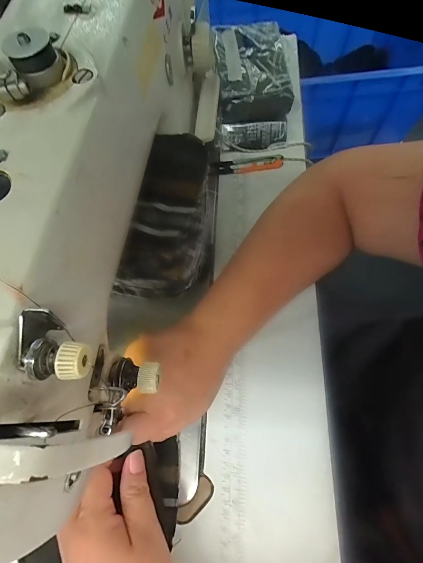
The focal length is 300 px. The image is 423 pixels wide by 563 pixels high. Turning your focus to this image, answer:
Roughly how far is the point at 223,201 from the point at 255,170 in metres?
0.061

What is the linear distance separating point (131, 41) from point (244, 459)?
348mm

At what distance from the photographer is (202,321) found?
0.280 m

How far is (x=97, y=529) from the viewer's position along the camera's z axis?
0.671ft

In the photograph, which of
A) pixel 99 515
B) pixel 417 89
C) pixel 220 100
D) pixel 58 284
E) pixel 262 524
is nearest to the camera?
pixel 58 284

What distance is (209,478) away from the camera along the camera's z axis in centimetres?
27.8

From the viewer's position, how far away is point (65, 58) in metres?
0.170

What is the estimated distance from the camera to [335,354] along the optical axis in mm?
430

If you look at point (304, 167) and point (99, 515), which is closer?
point (99, 515)

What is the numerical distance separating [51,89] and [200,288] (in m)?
0.223

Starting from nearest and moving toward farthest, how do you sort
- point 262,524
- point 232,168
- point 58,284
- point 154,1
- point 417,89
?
point 58,284, point 154,1, point 262,524, point 232,168, point 417,89

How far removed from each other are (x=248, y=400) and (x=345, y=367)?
0.200m

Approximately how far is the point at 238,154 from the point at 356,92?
0.325 meters

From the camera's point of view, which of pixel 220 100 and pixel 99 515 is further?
pixel 220 100

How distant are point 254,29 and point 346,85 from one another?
0.757ft

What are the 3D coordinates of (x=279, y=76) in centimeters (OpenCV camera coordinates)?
(8.2, -24.8, 35.9)

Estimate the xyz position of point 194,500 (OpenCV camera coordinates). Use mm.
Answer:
(-15, 199, 272)

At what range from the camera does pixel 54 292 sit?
140mm

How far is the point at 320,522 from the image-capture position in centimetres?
25.5

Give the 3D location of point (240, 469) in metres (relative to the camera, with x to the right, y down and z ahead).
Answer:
(0.027, 0.175, 0.277)

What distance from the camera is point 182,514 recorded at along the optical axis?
0.875 ft

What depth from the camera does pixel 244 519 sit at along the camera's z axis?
0.263 metres

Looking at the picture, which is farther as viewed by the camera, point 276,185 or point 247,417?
point 276,185
